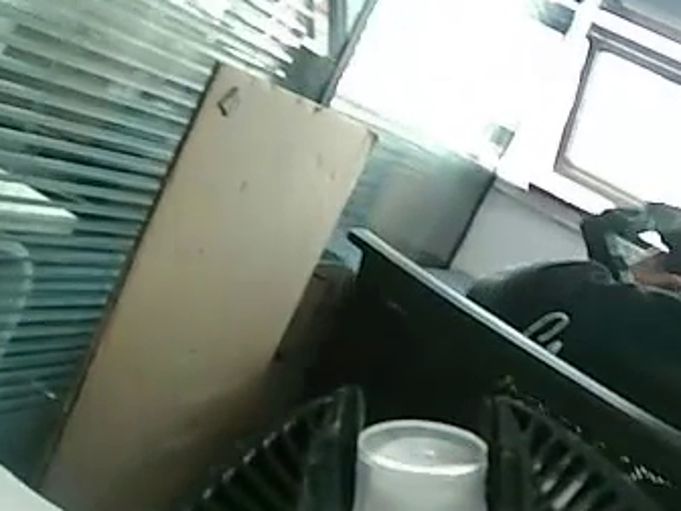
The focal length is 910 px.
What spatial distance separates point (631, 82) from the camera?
2.130 m

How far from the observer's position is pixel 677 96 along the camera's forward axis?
2.080 m

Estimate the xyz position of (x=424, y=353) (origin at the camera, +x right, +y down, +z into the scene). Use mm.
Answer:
(62, 73, 671)

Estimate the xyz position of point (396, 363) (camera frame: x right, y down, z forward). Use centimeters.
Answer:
(4.2, 8.2, 68.5)

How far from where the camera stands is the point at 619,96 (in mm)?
2144

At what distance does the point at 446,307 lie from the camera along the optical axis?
0.649 metres

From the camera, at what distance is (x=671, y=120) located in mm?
2089

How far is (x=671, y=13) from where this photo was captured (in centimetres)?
196.5

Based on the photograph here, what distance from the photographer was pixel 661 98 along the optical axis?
2.098 metres

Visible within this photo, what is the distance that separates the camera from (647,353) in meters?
0.747

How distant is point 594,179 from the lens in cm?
217.4
